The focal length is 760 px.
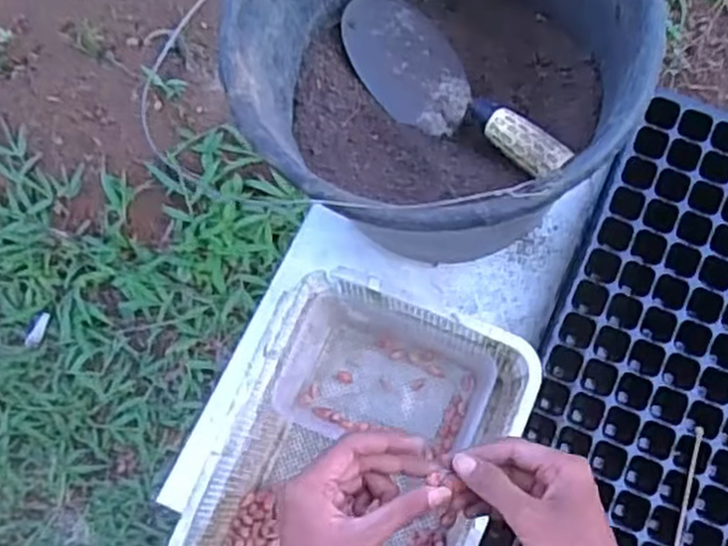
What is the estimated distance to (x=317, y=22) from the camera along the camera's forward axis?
0.665 m

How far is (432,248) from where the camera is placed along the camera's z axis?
2.337 ft

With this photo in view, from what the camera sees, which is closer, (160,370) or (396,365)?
(396,365)

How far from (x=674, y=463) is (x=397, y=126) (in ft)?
1.193

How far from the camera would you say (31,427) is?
54.63 inches

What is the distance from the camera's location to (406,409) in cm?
67.3

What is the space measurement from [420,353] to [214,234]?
79.6 centimetres

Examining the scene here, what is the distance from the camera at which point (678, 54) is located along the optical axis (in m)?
1.386

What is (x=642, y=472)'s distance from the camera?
0.625m

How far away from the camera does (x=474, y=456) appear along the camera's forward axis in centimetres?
48.3

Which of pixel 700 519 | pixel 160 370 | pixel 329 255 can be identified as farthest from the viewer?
pixel 160 370

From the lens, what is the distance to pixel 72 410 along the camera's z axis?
1.386 meters

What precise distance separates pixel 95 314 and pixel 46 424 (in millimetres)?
210

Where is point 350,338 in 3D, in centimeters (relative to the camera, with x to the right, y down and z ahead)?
(-1.1, 6.0, 69.4)

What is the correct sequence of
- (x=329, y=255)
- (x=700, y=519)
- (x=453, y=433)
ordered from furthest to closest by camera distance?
1. (x=329, y=255)
2. (x=453, y=433)
3. (x=700, y=519)

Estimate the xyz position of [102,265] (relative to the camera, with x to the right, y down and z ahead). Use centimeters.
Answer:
(-46.4, -0.8, 144.4)

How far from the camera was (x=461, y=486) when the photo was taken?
1.614ft

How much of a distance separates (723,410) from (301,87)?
441mm

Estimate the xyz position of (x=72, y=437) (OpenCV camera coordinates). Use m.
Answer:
(-0.503, 0.291, 1.378)

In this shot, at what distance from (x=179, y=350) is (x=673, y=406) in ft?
3.237

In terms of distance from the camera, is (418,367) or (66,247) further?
(66,247)

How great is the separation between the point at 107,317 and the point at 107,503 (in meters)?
0.333
